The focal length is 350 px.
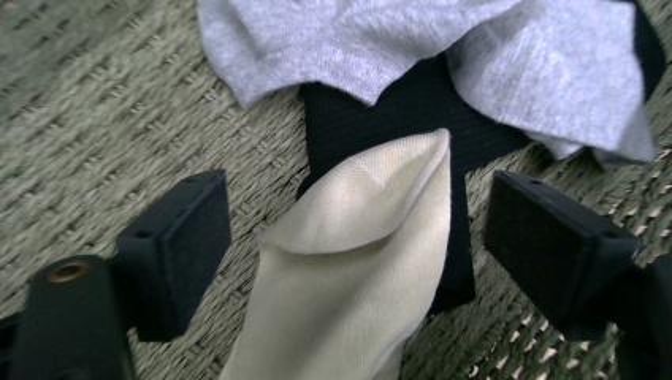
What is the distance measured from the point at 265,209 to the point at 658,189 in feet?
0.612

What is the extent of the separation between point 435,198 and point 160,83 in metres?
0.122

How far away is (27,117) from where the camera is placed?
5.42 inches

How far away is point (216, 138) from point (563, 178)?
168 millimetres

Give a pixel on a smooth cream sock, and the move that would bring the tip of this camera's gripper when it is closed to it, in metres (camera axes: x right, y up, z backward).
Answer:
(349, 262), offset (-0.005, -0.024, -0.011)

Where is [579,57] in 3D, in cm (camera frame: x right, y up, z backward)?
(9.9, 5.4, -13.9)

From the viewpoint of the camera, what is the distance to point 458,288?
0.145 meters

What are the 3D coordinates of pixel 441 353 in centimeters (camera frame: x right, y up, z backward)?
(5.0, -7.8, -16.3)

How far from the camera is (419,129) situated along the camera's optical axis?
0.478ft

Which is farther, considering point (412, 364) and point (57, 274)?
point (412, 364)

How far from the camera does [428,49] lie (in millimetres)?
119

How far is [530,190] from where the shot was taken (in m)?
0.088

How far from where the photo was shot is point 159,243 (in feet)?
0.226

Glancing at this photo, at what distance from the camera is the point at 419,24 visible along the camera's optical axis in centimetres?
11.5

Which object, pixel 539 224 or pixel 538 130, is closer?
pixel 539 224

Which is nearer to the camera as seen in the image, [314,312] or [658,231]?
[314,312]

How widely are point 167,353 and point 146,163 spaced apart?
0.268 feet

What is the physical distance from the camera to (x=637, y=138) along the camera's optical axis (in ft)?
0.485
